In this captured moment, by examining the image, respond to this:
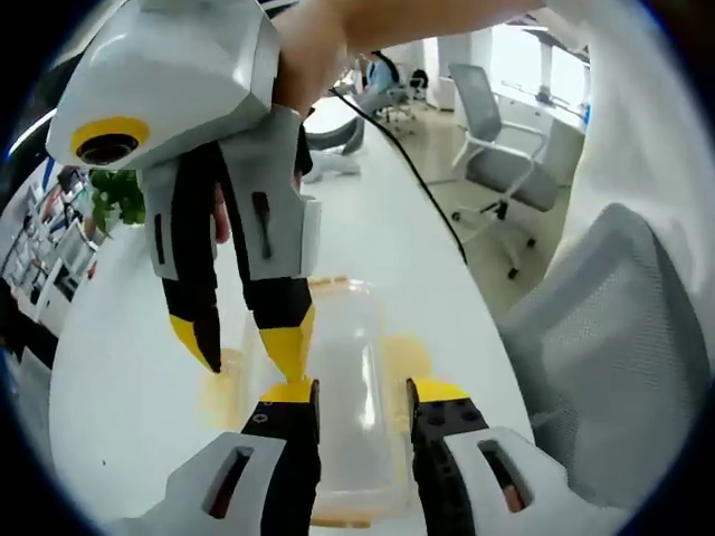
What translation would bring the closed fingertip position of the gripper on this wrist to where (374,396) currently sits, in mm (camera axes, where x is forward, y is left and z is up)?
(63, -12, -62)

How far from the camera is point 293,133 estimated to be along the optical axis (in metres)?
0.069

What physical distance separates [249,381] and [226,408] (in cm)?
4.2

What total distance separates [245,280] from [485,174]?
1124 millimetres

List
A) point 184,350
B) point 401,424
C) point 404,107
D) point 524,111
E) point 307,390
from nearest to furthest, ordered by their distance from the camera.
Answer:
point 307,390, point 401,424, point 184,350, point 524,111, point 404,107

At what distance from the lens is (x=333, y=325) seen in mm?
238

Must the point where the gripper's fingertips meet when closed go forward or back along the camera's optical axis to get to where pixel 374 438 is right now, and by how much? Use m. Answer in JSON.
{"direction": "forward", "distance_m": 0.038}

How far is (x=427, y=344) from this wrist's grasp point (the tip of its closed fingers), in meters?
0.113

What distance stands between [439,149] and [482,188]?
2.836 feet

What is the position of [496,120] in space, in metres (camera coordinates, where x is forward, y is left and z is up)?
(0.934, -0.705, 0.792)

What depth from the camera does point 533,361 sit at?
0.184m

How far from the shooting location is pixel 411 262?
0.284 meters

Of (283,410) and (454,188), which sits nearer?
(283,410)

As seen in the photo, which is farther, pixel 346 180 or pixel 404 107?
pixel 404 107

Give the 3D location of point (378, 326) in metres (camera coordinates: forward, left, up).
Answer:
(0.233, -0.014, -0.058)

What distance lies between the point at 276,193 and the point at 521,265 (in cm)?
143.7

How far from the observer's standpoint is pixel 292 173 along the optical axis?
7.5cm

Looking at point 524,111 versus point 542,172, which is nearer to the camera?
point 542,172

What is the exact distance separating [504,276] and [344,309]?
1.174 meters

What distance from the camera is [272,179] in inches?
2.88

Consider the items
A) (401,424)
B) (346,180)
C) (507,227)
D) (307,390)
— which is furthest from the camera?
(507,227)

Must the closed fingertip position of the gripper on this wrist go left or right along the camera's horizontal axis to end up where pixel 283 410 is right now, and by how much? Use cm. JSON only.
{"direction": "left", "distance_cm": 2.7}

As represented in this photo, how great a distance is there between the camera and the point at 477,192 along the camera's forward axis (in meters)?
1.625

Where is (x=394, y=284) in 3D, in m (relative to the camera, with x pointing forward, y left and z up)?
(0.265, -0.035, -0.017)

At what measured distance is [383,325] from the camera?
234 mm

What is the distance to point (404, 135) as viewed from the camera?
8.349 feet

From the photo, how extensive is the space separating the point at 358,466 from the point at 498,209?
4.781 ft
